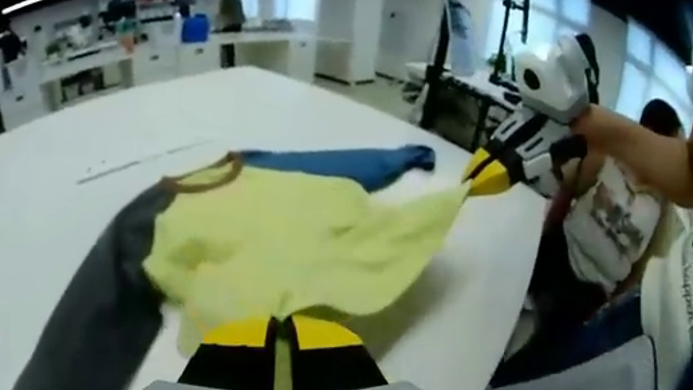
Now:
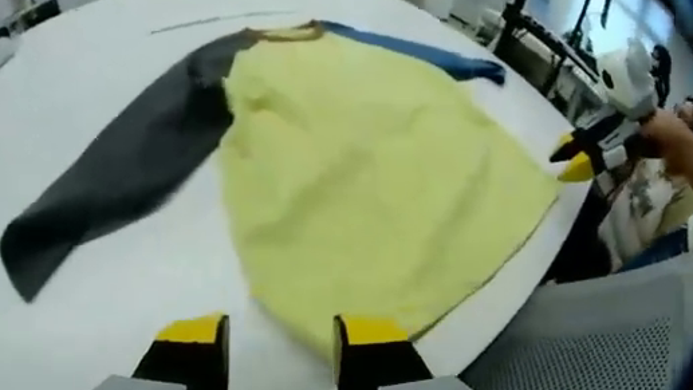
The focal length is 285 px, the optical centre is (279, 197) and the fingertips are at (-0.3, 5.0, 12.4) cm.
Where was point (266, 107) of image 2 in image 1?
[193, 273]
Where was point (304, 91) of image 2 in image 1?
[228, 247]
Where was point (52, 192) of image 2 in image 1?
[23, 385]
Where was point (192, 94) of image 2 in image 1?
[121, 279]
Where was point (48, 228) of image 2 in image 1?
out of view
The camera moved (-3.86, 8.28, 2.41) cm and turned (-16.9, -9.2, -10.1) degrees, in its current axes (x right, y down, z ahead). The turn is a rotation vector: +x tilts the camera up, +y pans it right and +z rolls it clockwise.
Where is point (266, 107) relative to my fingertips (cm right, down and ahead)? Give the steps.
Match in image 1: (193, 273)
Lens distortion: too large to triangulate
Depth ≈ 26.6 cm
Right of the camera ≈ -1.3 cm
Down from the camera ≈ -8.7 cm
From the fingertips = (right, down, depth) - fingertips = (-1.3, -8.7, 26.6) - (-0.3, 5.0, 12.4) = (-1.0, -13.7, 14.2) cm
Would the fingertips close on that exact spot? no
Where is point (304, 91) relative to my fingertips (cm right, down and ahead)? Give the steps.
Match in image 1: (228, 247)
Lens distortion: too large to triangulate
Depth ≈ 28.4 cm
Right of the camera ≈ 2.7 cm
Down from the camera ≈ -11.1 cm
From the fingertips = (right, down, depth) - fingertips = (2.7, -11.1, 28.4) - (-0.3, 5.0, 12.4) = (3.0, -16.1, 16.0) cm
Would the fingertips close on that exact spot? no
